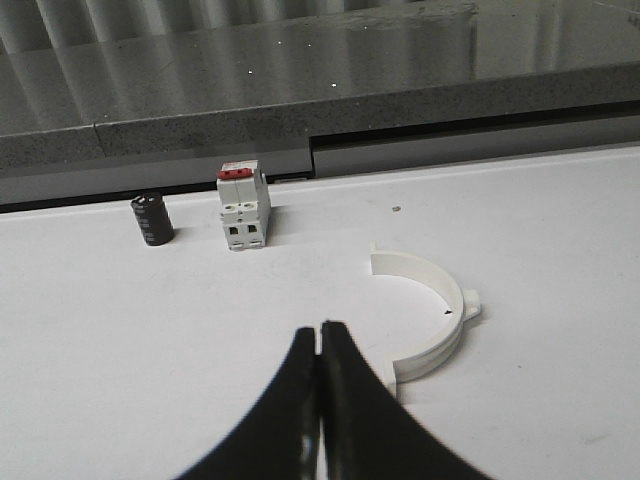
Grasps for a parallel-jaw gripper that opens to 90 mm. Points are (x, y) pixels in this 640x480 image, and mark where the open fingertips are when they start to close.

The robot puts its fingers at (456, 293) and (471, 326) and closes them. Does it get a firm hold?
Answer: No

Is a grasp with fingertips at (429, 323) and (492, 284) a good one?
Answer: No

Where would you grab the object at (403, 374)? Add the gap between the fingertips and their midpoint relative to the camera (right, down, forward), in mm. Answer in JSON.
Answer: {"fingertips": [[434, 307], [491, 303]], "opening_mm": 41, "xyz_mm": [107, 57, 361]}

